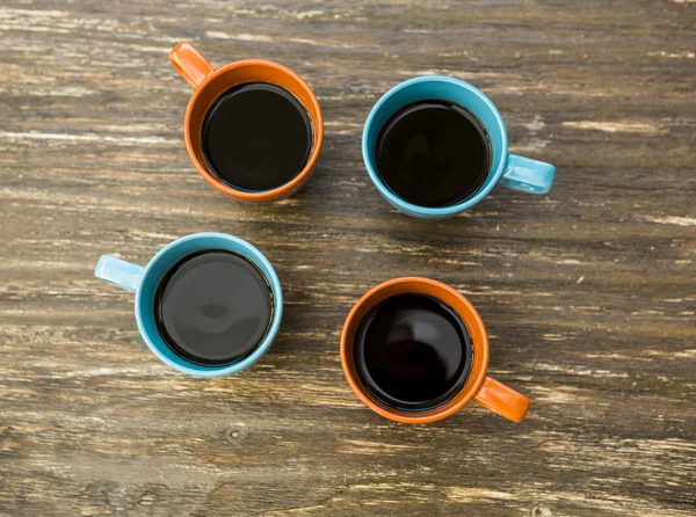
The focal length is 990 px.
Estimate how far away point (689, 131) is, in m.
0.603
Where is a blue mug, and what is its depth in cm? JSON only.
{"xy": [490, 122], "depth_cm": 57.4}
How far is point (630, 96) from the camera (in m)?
0.605
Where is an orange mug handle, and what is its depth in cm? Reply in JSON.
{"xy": [502, 400], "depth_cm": 54.1}
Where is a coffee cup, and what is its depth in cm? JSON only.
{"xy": [421, 354], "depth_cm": 58.5}
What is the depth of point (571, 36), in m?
0.608
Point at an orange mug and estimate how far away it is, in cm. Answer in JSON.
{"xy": [478, 361], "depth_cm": 55.9}
